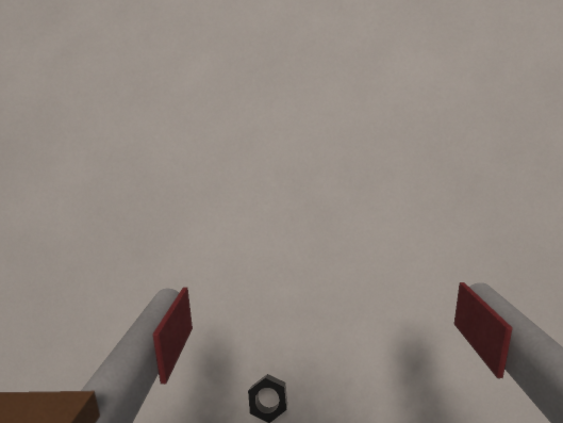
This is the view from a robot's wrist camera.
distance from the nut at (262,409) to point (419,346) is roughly nine centimetres
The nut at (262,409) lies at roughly eighteen centimetres from the camera.
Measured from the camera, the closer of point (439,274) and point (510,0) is point (439,274).
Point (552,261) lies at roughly nineteen centimetres from the camera.
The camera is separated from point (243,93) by twenty-three centimetres.
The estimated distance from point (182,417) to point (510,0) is thirty-three centimetres.
